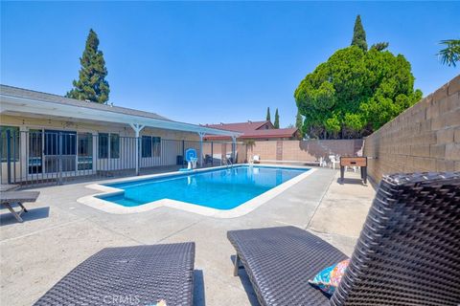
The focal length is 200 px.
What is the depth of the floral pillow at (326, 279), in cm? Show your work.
Edges: (349, 258), (326, 294)
Physical span ~ 27.9 cm
Span in the image = sqrt((349 - 326)**2 + (294 - 258)**2) = 43 px
Distance = focal length * physical span / span in the image = 200 * 27.9 / 43 = 129.8 cm
